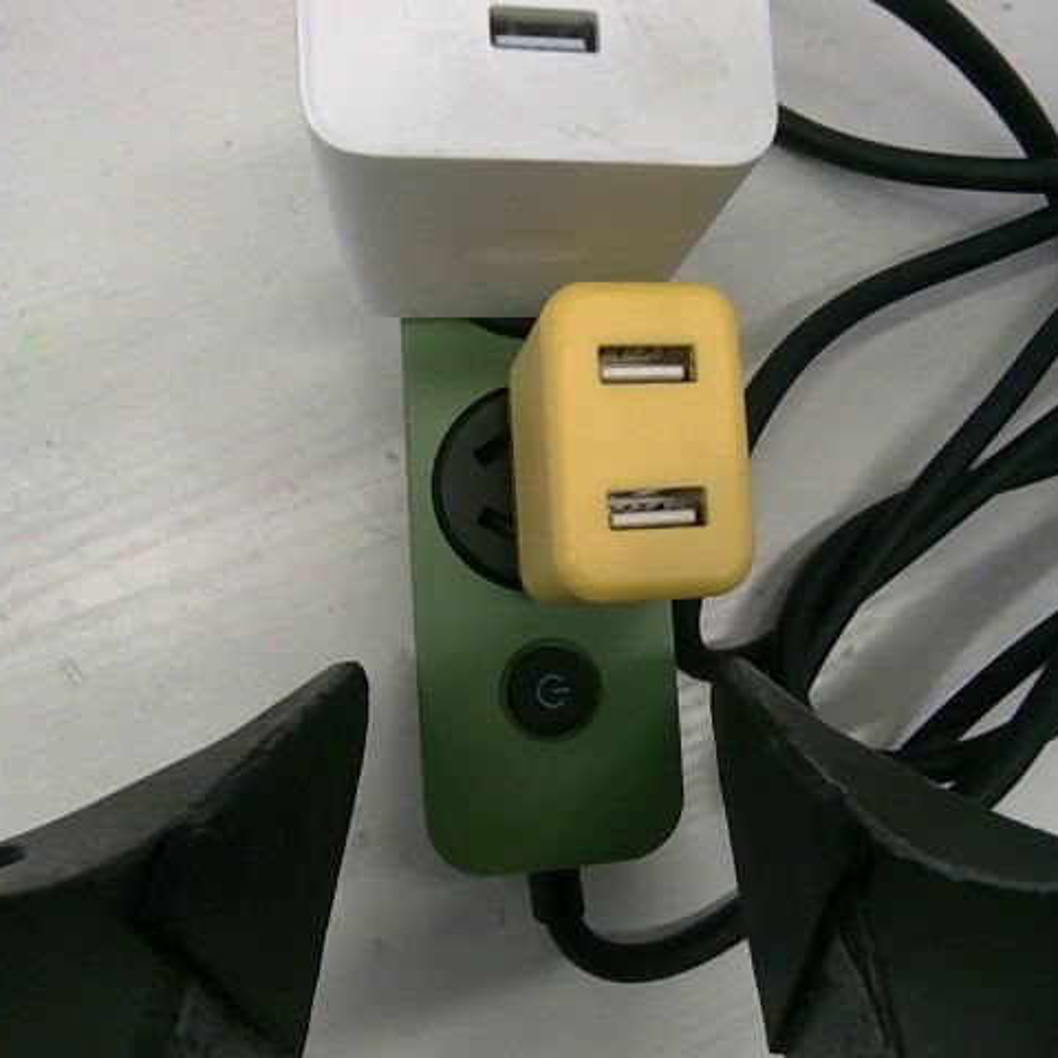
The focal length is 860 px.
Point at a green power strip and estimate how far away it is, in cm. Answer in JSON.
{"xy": [527, 792], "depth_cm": 14.4}
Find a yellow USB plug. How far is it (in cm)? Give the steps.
Location: (627, 373)
Endpoints: (620, 283), (639, 597)
Size in the image = √((639 − 620)² + (597 − 283)²) = 315 px
True size ≈ 3.9 cm
Depth = focal length × true size / size in the image = 860 × 3.9 / 315 = 10.6 cm
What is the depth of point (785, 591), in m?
0.19
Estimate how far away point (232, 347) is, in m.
0.17
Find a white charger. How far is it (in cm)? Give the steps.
Location: (514, 153)
Endpoints: (320, 158), (754, 158)
Size in the image = 754 − 320 = 434 px
True size ≈ 4.9 cm
Depth = focal length × true size / size in the image = 860 × 4.9 / 434 = 9.7 cm
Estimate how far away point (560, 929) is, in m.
0.17
